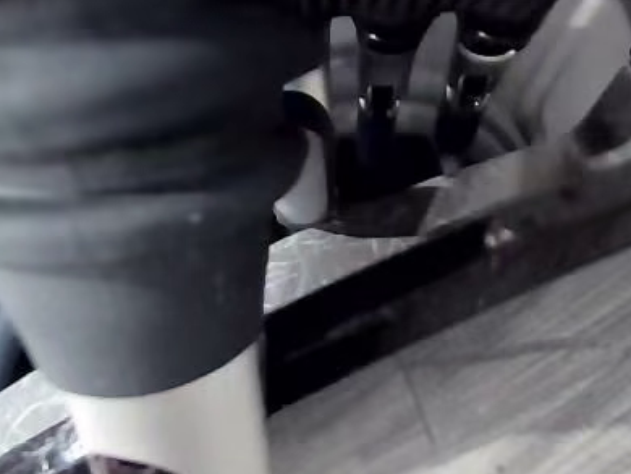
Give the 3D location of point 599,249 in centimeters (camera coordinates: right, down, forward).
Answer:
(7.4, 0.3, 12.0)

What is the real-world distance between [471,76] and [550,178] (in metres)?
0.039

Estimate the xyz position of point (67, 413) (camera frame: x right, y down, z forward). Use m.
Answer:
(-0.068, 0.049, 0.143)

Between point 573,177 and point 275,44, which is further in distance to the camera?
point 573,177

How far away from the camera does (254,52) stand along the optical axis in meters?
0.053

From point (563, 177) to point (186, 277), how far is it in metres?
0.120

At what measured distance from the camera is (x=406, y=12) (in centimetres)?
8.5

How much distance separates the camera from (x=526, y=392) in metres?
0.219

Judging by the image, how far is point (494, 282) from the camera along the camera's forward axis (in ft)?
0.371

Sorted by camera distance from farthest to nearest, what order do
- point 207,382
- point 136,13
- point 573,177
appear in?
point 573,177 → point 207,382 → point 136,13

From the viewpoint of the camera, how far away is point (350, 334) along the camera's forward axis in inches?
4.26

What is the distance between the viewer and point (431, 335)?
0.112m

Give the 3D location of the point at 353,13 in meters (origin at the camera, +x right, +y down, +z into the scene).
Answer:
(0.007, -0.038, 0.082)

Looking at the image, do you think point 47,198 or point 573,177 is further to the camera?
point 573,177

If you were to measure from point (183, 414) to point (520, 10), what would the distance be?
8.9cm

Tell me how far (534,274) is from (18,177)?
10.6cm

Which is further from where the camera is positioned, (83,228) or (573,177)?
(573,177)

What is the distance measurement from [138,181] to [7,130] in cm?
1.2

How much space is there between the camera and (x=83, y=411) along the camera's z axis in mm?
68

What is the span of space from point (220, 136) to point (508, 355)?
0.517 feet

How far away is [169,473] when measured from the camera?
69mm

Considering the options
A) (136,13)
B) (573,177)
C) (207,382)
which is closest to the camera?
(136,13)

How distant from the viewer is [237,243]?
6.1cm
